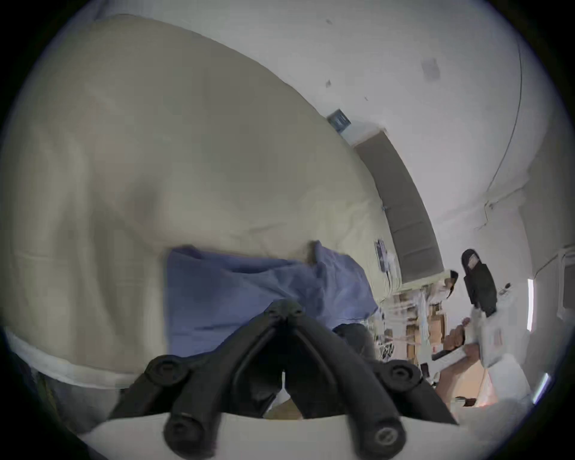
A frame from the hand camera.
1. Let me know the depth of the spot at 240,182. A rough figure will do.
The depth is 25 cm.
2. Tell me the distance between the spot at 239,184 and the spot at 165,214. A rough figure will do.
It's about 12 cm.
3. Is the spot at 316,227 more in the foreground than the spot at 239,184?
No.
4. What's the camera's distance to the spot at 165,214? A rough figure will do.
I'd estimate 15 cm.
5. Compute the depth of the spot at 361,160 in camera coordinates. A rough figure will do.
About 116 cm.
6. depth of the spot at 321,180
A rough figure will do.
Around 47 cm.
